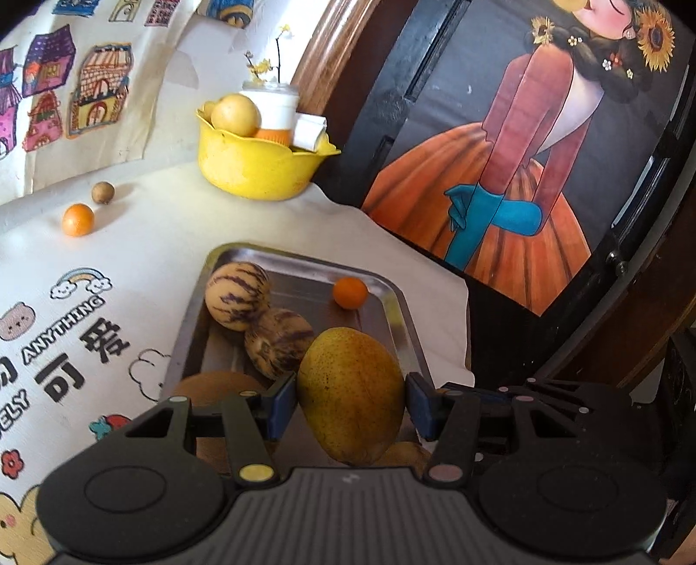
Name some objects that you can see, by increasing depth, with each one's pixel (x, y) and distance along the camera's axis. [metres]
- yellow round fruit: [350, 389], 0.126 m
- brown round fruit: [208, 388], 0.146 m
- striped pepino melon: [276, 343], 0.201 m
- striped pepino melon: [235, 293], 0.213 m
- small brown longan: [103, 192], 0.262 m
- yellow round fruit: [236, 114], 0.302 m
- orange fruit: [349, 293], 0.303 m
- metal tray: [302, 285], 0.320 m
- white cup: [276, 103], 0.341 m
- yellow bowl: [252, 168], 0.354 m

